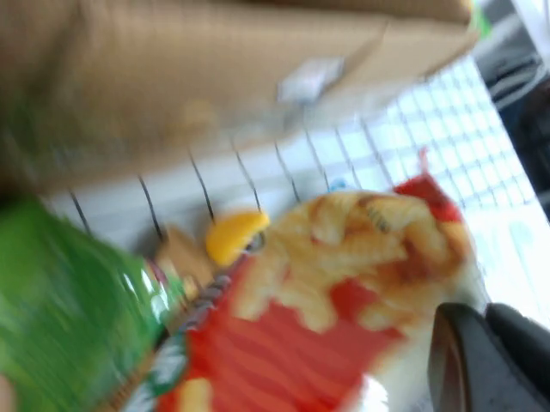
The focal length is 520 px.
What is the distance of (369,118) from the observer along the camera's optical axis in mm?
625

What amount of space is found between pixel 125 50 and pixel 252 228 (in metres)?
0.229

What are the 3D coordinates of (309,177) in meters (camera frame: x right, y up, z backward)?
(0.038, 0.035, -0.508)

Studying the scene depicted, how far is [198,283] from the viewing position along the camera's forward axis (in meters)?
0.358

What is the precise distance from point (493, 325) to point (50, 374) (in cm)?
19.1

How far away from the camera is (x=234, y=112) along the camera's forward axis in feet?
0.885

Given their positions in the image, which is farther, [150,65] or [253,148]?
[253,148]

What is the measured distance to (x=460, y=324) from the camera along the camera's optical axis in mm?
99

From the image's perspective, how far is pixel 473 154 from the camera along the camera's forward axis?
0.783 metres

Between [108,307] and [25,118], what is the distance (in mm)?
104

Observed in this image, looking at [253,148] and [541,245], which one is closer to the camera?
[253,148]

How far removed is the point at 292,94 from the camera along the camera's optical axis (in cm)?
28.3

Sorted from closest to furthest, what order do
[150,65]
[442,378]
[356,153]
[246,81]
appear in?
[442,378] → [150,65] → [246,81] → [356,153]

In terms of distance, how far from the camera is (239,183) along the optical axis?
1.454ft

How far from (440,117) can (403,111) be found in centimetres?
9.8

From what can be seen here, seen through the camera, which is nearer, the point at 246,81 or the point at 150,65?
the point at 150,65

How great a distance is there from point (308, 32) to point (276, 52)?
1.7 centimetres

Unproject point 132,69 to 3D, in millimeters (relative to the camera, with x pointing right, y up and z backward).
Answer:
(-46, 48, -174)

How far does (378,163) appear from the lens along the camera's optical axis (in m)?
0.600

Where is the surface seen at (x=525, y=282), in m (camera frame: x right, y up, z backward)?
(0.353, -0.097, -0.728)

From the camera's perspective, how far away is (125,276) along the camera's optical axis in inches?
10.64

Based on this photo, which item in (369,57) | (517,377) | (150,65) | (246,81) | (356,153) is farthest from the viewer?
(356,153)

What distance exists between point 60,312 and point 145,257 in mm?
119
